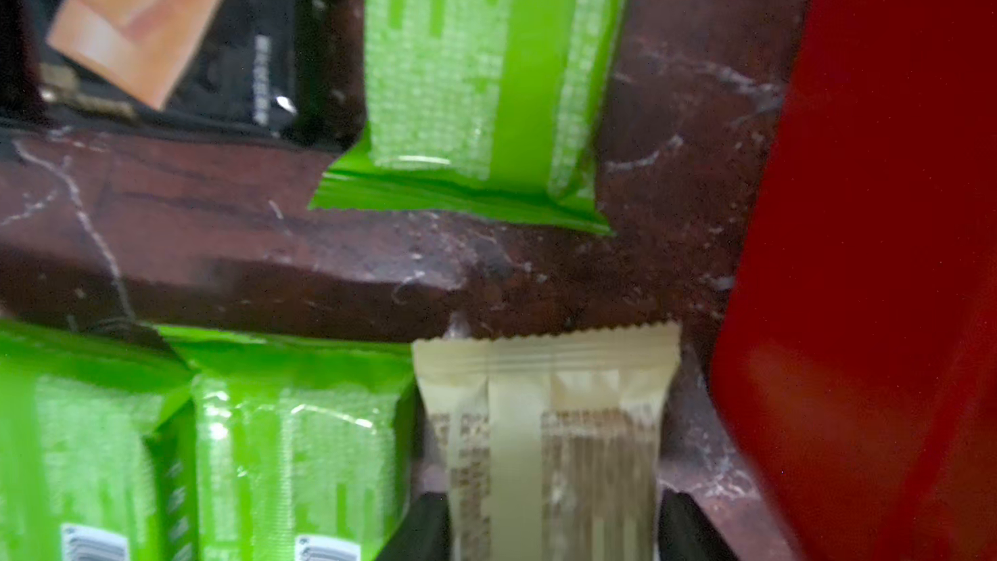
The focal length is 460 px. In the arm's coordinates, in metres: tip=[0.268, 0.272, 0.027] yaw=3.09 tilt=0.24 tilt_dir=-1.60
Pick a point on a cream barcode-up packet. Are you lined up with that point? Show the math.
Cream barcode-up packet: at (544, 409)
Spot straight below the gripper: (555, 515)
Offset right in the picture ≈ -0.001 m
Offset up in the picture ≈ 0.029 m
Picture right, in the arm's axes = (cos(yaw), sin(yaw)) = (cos(3.09), sin(3.09)) = (-0.999, 0.052)
Picture up, in the arm's axes = (-sin(yaw), cos(yaw)) = (-0.052, -0.999)
Move = offset right × picture right + offset up × picture up = -0.001 × (-0.999, 0.052) + 0.029 × (-0.052, -0.999) = (-0.001, -0.029) m
New position = tip + move = (0.268, 0.272) + (-0.001, -0.029) = (0.267, 0.243) m
Distance to move = √((-0.001)² + (-0.029)²) = 0.029 m
Lined up (within 0.02 m)? 0.029 ≥ 0.02, so no
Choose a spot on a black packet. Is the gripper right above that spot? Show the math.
Black packet: at (250, 88)
Spot straight below the gripper: (555, 515)
Offset right in the picture ≈ -0.049 m
Offset up in the picture ≈ 0.079 m
Picture right, in the arm's axes = (cos(yaw), sin(yaw)) = (cos(3.09), sin(3.09)) = (-0.999, 0.052)
Picture up, in the arm's axes = (-sin(yaw), cos(yaw)) = (-0.052, -0.999)
Move = offset right × picture right + offset up × picture up = -0.049 × (-0.999, 0.052) + 0.079 × (-0.052, -0.999) = (0.045, -0.081) m
New position = tip + move = (0.268, 0.272) + (0.045, -0.081) = (0.313, 0.191) m
Distance to move = √(0.045² + (-0.081)²) = 0.093 m
Lined up (within 0.02 m)? 0.093 ≥ 0.02, so no
